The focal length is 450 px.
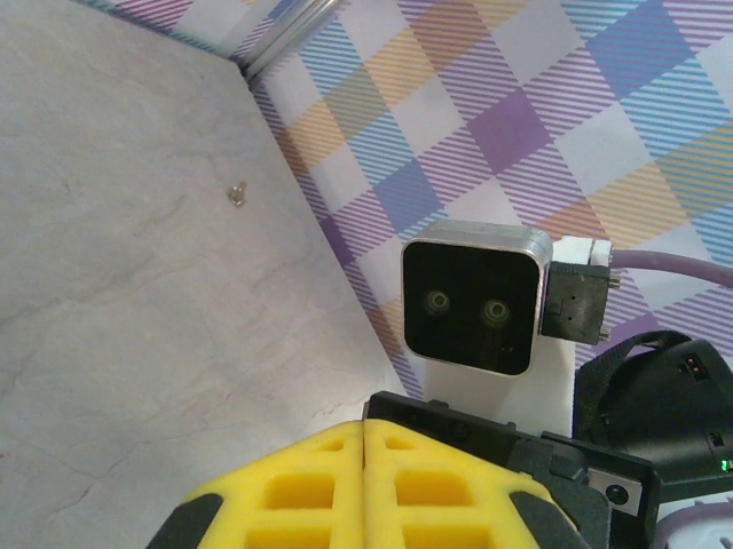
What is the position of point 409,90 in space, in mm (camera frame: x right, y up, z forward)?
(76, 284, 686)

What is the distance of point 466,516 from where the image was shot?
0.190 ft

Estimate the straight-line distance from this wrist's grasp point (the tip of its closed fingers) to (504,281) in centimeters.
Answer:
6.5

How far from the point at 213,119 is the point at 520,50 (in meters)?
0.427

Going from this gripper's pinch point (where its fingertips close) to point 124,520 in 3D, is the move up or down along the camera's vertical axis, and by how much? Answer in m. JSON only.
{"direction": "down", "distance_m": 0.127}

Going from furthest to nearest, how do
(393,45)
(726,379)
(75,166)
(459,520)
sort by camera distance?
(393,45), (75,166), (726,379), (459,520)

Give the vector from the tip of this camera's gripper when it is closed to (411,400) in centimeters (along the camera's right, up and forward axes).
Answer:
(1.8, -0.9, 6.8)

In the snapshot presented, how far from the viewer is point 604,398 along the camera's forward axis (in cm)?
19.8

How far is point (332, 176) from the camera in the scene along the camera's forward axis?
0.764 m

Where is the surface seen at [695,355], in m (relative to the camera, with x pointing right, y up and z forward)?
(0.145, -0.034, 0.192)

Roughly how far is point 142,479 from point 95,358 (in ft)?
0.309

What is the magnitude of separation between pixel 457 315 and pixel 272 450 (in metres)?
0.338

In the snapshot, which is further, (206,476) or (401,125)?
(401,125)

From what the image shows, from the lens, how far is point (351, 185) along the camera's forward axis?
0.750 metres

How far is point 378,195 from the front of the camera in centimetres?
73.2

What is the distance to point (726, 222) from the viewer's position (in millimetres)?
540

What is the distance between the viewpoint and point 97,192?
398 millimetres

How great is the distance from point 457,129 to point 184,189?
1.301 ft

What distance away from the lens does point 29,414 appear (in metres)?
0.281

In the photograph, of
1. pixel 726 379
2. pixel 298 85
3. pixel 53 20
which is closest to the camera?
pixel 726 379

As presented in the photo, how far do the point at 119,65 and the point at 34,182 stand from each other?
216 millimetres

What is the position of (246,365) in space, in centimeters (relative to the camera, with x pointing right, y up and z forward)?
(-11.2, -8.8, 44.4)

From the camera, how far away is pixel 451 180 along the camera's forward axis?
26.67 inches

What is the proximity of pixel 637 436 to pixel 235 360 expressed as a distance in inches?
13.56

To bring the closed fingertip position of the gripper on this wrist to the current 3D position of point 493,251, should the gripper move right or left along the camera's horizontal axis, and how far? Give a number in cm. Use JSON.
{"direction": "right", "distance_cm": 3.7}

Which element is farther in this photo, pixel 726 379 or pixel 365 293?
pixel 365 293
